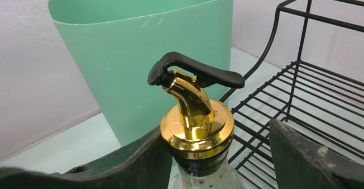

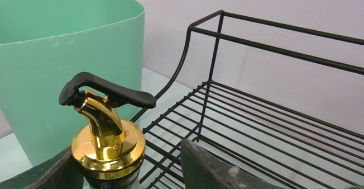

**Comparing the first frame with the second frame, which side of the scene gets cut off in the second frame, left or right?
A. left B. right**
A

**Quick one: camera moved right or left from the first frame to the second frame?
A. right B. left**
A

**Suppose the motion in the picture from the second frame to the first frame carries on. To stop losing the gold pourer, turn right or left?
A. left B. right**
B

